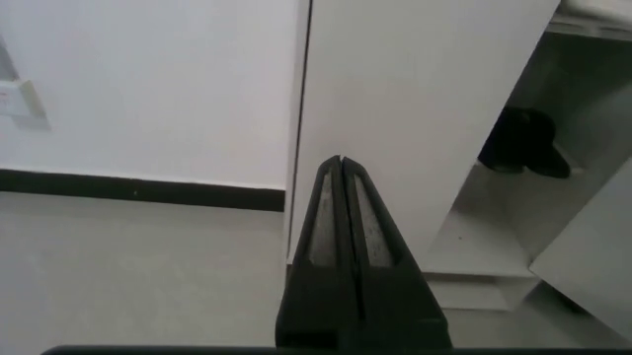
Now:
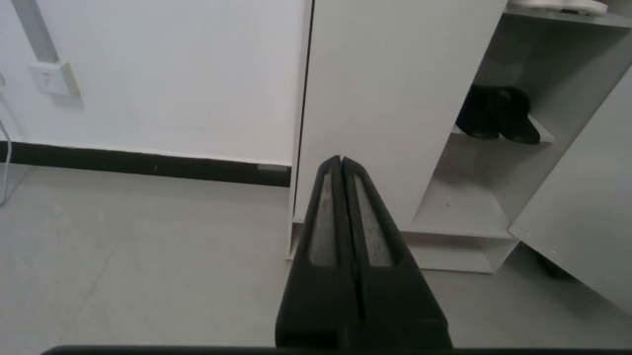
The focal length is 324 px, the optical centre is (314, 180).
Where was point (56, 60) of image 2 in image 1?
[15, 78]
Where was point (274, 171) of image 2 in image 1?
[267, 195]
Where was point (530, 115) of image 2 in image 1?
[556, 144]
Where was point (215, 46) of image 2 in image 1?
[198, 62]
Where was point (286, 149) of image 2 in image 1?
[280, 171]
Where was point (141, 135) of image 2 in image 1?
[118, 159]
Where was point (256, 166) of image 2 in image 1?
[248, 190]
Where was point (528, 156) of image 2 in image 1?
[552, 186]
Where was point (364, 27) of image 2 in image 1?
[374, 52]
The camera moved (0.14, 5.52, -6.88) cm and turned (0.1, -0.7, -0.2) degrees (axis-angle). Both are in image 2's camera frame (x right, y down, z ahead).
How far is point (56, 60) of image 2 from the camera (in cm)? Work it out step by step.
Same point in image 1: (15, 78)
Lens distortion: small
Without the rotation = (15, 78) rotated by (-0.1, 0.7, 0.2) degrees = (23, 79)
Parallax in x = 23 − 56 = -33 px
Pixels from centre = 23 − 314 = -291 px
Depth = (focal length × move right − pixels from centre × move ahead) ÷ parallax = (324 × 0.14 − (-291) × (-6.88)) ÷ (-33) = (45.36 − 2002.08) ÷ (-33) = -1956.72 ÷ (-33) = 59.3 cm
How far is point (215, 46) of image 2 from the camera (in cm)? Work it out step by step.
Same point in image 1: (198, 62)
Lens distortion: small
Without the rotation = (198, 62) rotated by (-0.1, 0.7, 0.2) degrees = (203, 63)
Parallax in y = 63 − 46 = 17 px
Pixels from centre = 63 − 180 = -117 px
Depth = (focal length × move down − pixels from centre × move ahead) ÷ parallax = (324 × 5.52 − (-117) × (-6.88)) ÷ 17 = (1788.48 − 804.96) ÷ 17 = 983.52 ÷ 17 = 57.9 cm
